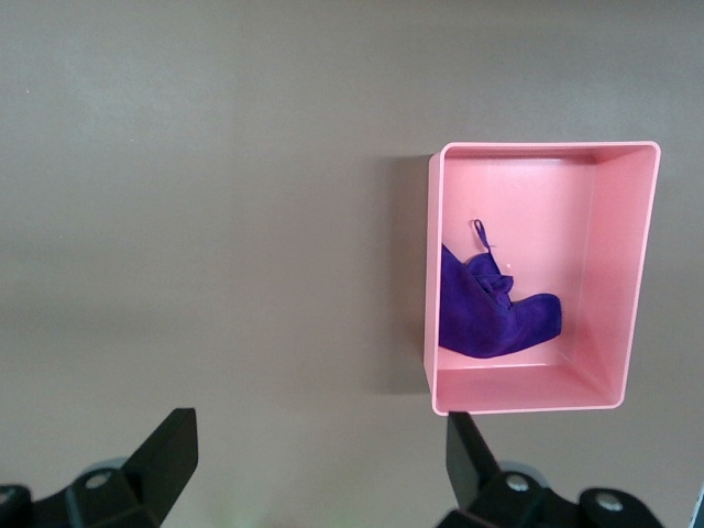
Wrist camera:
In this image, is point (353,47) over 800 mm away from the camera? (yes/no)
no
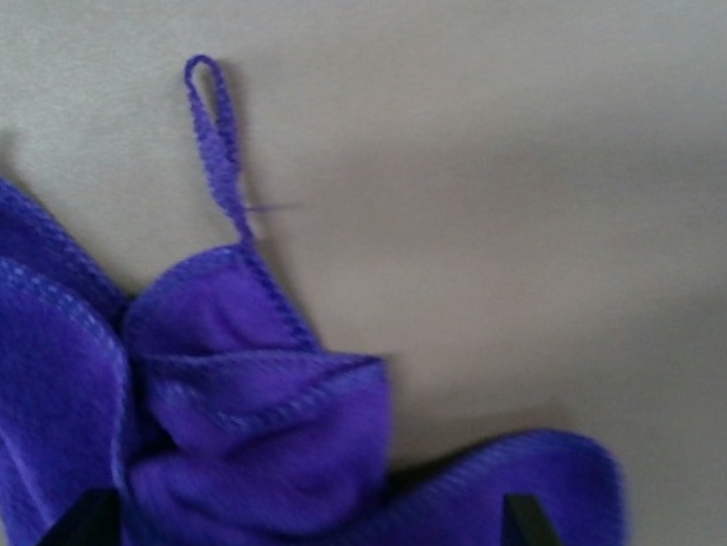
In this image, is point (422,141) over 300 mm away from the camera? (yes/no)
no
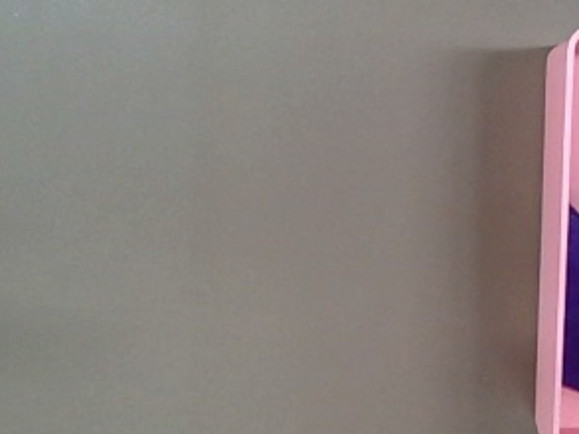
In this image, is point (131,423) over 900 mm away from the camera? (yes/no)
no
